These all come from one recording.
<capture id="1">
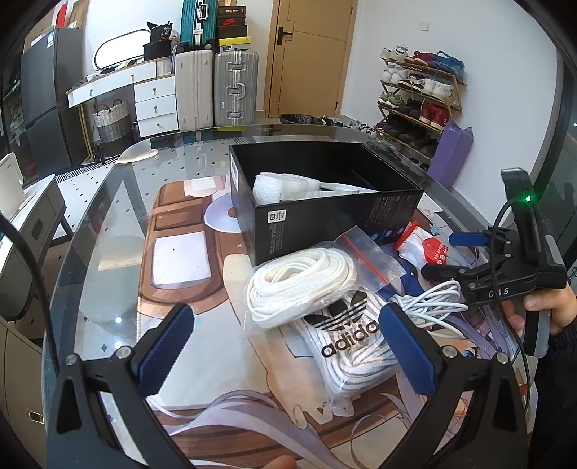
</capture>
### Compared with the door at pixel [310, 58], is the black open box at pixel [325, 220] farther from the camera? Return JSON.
{"value": false}

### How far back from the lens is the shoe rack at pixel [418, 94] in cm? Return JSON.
{"value_cm": 108.9}

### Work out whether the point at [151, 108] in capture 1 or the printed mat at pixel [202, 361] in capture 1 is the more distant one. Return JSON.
{"value": "point at [151, 108] in capture 1"}

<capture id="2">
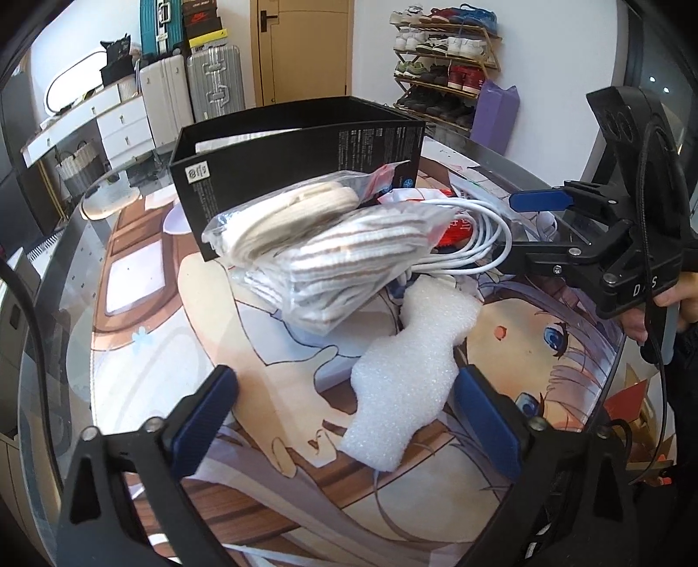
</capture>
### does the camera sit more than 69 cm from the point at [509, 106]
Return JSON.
{"value": true}

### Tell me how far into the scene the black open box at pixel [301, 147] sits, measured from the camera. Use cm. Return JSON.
{"value_cm": 13.9}

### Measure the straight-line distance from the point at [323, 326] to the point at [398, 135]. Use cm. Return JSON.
{"value_cm": 14.9}

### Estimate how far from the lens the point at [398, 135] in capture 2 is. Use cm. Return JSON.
{"value_cm": 16.5}

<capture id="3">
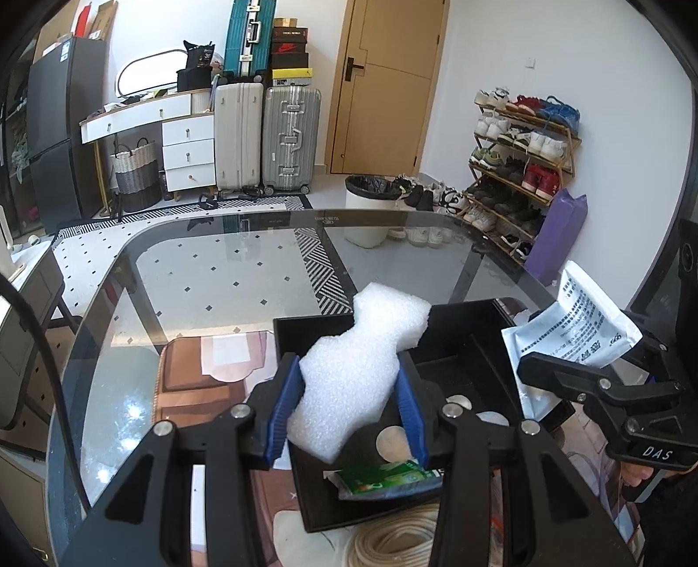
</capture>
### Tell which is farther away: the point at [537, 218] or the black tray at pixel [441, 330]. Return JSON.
{"value": "point at [537, 218]"}

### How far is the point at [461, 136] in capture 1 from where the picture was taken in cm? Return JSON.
{"value_cm": 93.3}

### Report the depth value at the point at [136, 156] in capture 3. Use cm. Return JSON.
{"value_cm": 117.0}

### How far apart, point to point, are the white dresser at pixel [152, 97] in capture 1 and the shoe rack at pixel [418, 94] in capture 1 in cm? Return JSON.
{"value_cm": 197.5}

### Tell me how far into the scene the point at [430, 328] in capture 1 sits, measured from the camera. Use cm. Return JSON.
{"value_cm": 16.2}

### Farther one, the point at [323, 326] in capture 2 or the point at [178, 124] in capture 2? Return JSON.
{"value": "point at [178, 124] in capture 2"}

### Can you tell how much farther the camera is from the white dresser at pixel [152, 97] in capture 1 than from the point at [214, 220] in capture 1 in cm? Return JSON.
{"value_cm": 98.3}

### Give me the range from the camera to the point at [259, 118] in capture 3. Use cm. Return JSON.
{"value_cm": 134.7}

